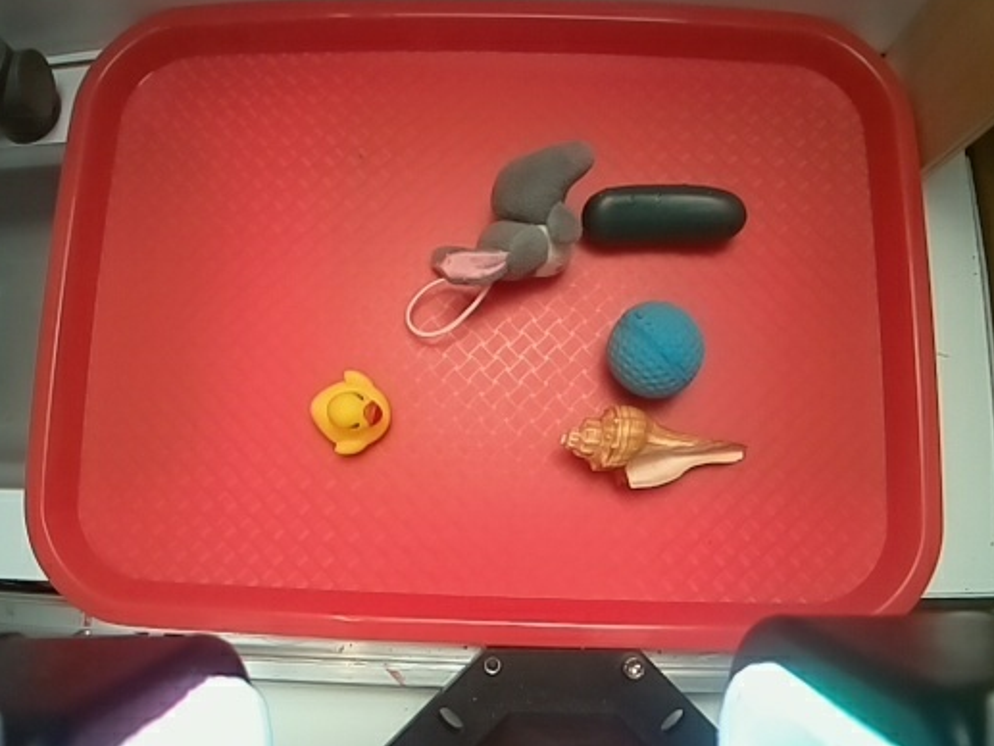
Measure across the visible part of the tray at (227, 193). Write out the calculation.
Actual size ≈ 41.3 cm
Edge pixels: (44, 314), (930, 333)
Size in pixels = √((930 - 44)² + (333 - 314)²) = 886 px
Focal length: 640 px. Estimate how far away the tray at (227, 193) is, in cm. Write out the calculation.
Depth = focal length · actual size / size in pixels = 640 · 41.3 / 886 = 29.8 cm
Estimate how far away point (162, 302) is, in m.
0.30
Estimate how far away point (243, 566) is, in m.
0.29
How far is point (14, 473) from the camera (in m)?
0.30
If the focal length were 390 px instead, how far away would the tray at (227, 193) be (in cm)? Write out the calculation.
Depth = focal length · actual size / size in pixels = 390 · 41.3 / 886 = 18.2 cm
